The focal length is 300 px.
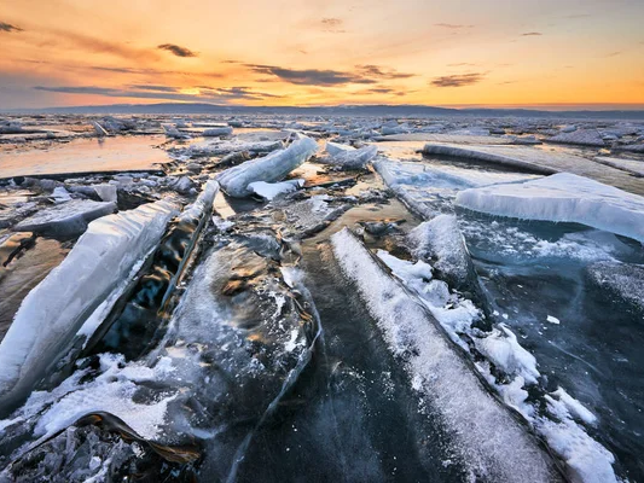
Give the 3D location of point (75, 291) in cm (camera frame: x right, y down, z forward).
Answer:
(-161, 33, 199)

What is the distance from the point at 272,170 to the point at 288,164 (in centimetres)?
72

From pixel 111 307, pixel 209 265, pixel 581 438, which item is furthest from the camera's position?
pixel 209 265

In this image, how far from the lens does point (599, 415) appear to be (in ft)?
4.93

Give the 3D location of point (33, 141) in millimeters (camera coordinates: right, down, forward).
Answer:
(-11893, -4119, 12613)

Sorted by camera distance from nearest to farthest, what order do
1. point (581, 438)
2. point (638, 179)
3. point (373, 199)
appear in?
1. point (581, 438)
2. point (373, 199)
3. point (638, 179)

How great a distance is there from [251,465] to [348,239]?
2.27 m

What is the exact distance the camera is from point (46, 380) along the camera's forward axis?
5.38 feet

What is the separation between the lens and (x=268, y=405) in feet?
5.07

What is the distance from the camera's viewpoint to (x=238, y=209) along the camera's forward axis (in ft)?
16.3

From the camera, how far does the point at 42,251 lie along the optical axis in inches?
122

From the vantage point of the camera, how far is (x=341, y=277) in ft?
8.87

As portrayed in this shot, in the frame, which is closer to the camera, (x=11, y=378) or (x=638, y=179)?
(x=11, y=378)

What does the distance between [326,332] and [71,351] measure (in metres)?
1.56

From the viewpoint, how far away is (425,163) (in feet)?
29.3

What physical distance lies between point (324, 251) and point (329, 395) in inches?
71.3

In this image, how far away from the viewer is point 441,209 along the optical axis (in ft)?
15.6

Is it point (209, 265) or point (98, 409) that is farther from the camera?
point (209, 265)

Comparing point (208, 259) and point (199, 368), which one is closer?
point (199, 368)

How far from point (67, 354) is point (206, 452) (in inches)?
45.5

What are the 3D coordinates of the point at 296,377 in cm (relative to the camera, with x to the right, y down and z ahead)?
(-14, 78, 171)

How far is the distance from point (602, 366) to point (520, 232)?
2495mm

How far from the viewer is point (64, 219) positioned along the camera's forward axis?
3561 mm
